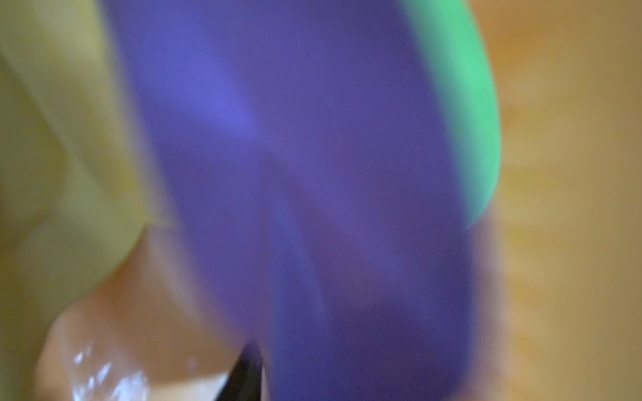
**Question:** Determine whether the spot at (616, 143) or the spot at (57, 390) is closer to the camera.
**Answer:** the spot at (616, 143)

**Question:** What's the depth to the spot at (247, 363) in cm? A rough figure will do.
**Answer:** about 8 cm

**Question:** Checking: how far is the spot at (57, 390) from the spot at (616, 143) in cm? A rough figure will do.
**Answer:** about 17 cm

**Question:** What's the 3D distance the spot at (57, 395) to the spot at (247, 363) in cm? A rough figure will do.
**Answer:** about 7 cm

